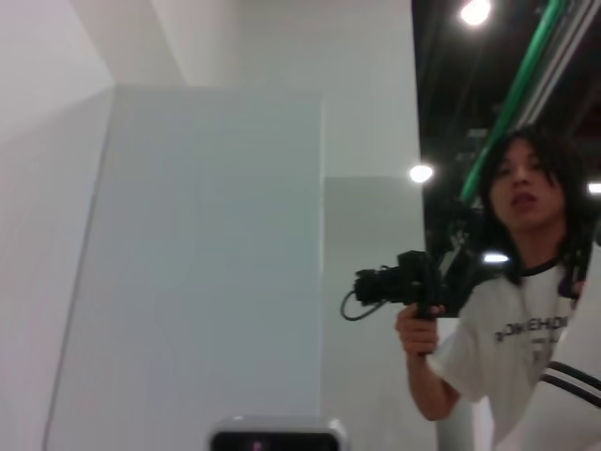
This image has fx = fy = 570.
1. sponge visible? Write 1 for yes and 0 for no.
0
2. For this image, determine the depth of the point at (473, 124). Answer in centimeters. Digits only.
532.6
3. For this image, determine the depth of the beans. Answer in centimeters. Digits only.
not in frame
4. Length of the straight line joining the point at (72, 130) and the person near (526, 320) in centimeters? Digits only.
85.6
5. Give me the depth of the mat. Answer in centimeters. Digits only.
not in the image
